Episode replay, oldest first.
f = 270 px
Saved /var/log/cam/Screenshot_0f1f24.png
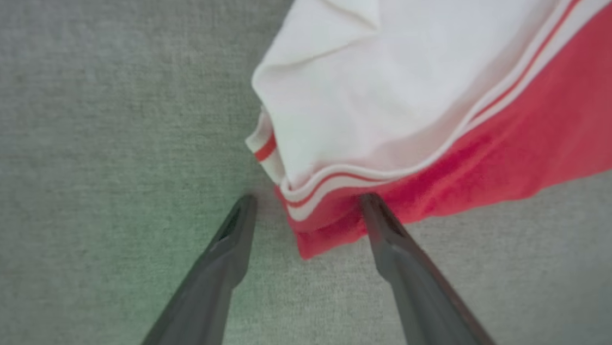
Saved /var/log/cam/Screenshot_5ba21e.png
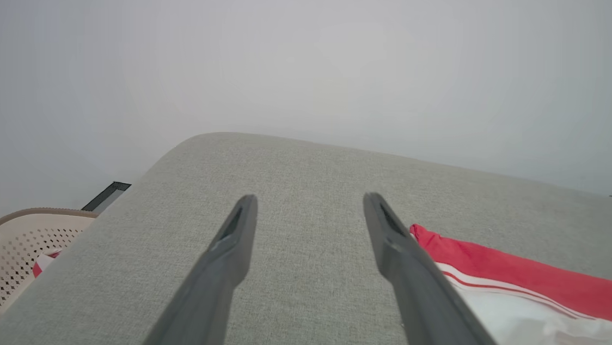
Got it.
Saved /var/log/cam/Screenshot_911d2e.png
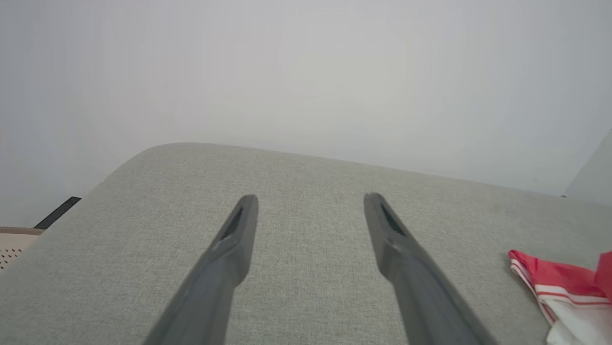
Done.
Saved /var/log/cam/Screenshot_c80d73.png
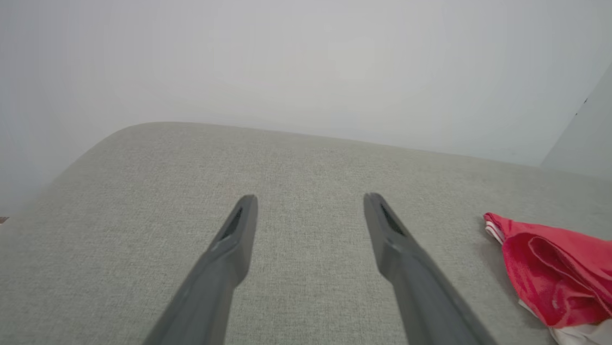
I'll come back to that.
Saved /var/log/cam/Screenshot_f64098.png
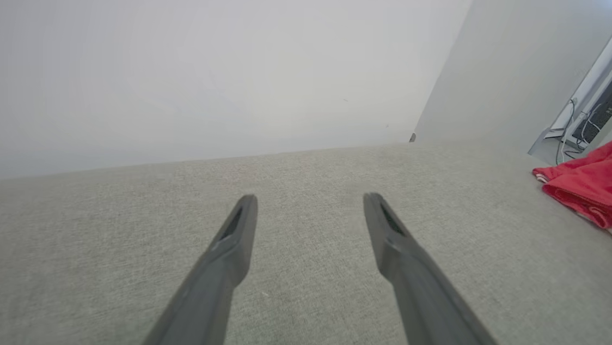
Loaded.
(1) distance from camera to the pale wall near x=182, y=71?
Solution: 14.9 inches
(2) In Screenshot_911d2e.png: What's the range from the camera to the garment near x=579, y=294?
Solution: 10.5 inches
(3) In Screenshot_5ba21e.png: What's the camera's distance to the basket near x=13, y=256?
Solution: 22.7 inches
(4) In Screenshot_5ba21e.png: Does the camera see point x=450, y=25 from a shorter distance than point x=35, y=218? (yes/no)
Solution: yes
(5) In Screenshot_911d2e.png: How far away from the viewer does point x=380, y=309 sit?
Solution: 9.4 inches
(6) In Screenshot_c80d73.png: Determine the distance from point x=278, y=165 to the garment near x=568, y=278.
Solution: 12.5 inches
